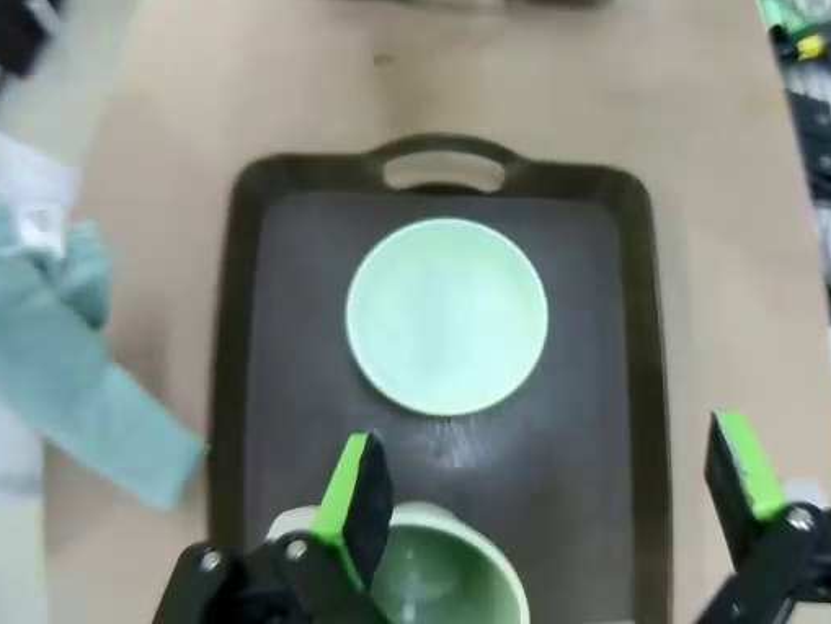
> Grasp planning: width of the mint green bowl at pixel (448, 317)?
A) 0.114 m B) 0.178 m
A
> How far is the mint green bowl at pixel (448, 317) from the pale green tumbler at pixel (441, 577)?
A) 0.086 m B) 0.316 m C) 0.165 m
C
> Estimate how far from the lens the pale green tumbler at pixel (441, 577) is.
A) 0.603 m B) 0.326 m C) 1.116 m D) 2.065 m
B
